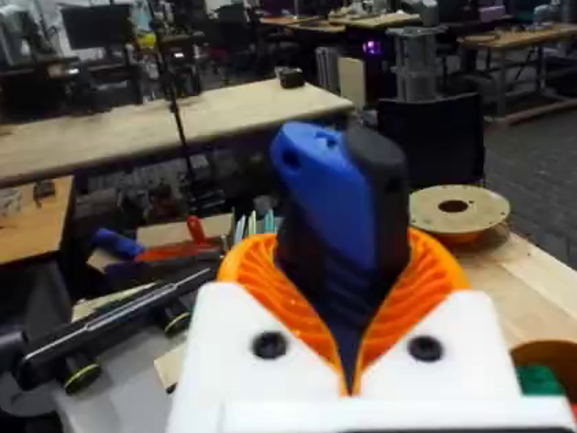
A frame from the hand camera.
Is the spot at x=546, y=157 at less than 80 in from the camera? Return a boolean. False
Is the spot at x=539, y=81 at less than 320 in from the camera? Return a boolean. True
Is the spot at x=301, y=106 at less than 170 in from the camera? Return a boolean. True
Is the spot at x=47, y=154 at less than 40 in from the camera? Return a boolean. False
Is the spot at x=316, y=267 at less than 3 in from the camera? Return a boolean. False
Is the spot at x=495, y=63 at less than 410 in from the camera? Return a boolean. True
